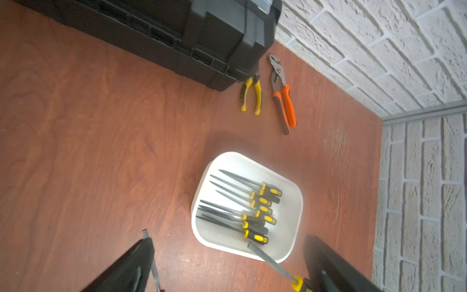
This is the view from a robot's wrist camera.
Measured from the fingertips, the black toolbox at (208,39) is 245mm away.
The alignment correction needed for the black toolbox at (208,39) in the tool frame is 31mm left and 115mm up.
